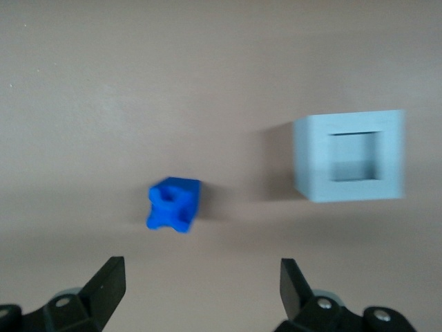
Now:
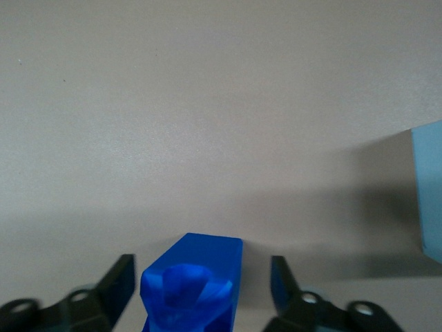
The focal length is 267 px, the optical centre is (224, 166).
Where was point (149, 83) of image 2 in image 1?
[144, 86]
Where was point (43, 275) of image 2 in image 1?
[78, 204]
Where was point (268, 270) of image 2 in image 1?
[214, 197]
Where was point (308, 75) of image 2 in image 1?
[239, 87]
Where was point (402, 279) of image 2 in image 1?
[283, 200]
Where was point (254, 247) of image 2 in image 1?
[207, 185]
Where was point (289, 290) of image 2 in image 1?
on the gripper
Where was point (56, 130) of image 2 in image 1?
[83, 114]
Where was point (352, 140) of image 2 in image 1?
[261, 126]
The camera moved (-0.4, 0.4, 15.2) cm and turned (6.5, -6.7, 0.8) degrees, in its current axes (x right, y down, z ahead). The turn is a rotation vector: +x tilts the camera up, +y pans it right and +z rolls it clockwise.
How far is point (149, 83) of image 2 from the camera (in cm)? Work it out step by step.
Same point in image 1: (144, 86)
Lens distortion: small
Corrected for the turn = (144, 86) rotated by (-6.5, 6.7, -0.8) degrees = (178, 121)
Disparity in y = 121 - 83 = 38 px
Pixels from centre = 121 - 166 = -45 px
Depth = (focal length * move down - pixels from centre * move ahead) / disparity = (267 * 0.4 - (-45) * 15.2) / 38 = (106.8 - (-684)) / 38 = 790.8 / 38 = 20.8 cm
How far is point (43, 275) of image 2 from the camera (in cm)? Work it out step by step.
Same point in image 1: (78, 204)
Lens distortion: small
Corrected for the turn = (78, 204) rotated by (-6.5, 6.7, -0.8) degrees = (114, 234)
Disparity in x = 114 - 43 = 71 px
Pixels from centre = 114 - 224 = -110 px
Depth = (focal length * move right - pixels from centre * move ahead) / disparity = (267 * (-0.4) - (-110) * 15.2) / 71 = (-106.8 - (-1672)) / 71 = 1565.2 / 71 = 22.0 cm
